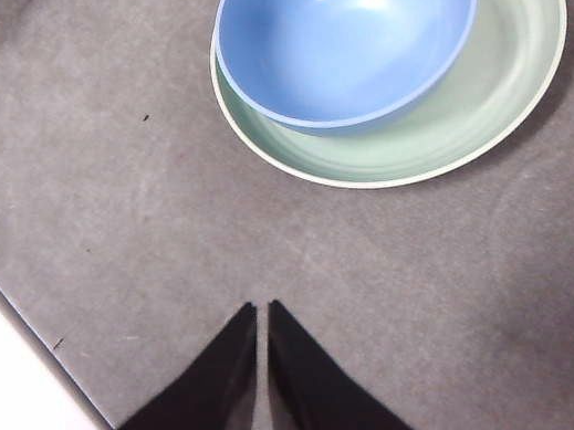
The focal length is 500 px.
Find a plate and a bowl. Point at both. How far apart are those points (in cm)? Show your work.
Plate: at (494, 90), depth ≈ 27.4 cm
Bowl: at (345, 24), depth ≈ 31.5 cm
Offset in the image plane ≈ 9.0 cm
Depth offset = 31.5 - 27.4 = 4.1 cm
Straight-line distance = √(offset in the image plane² + depth offset²) = √(9.0² + 4.1²) = 9.9 cm
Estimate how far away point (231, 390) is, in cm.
8.2
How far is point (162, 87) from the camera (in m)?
0.351
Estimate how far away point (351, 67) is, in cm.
30.7
